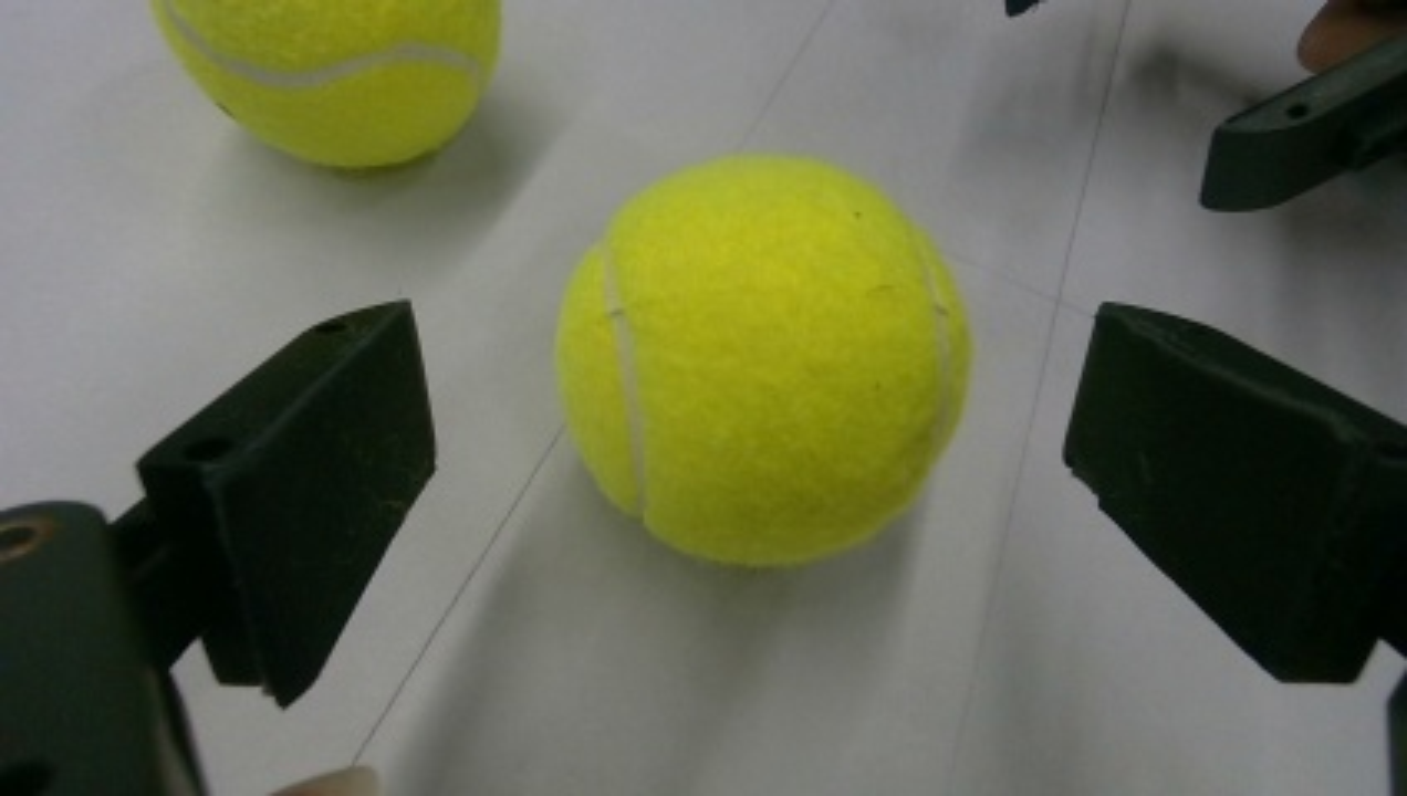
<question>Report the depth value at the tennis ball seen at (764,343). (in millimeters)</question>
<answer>approximately 90mm</answer>
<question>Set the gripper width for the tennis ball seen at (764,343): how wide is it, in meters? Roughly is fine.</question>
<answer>approximately 0.06m</answer>
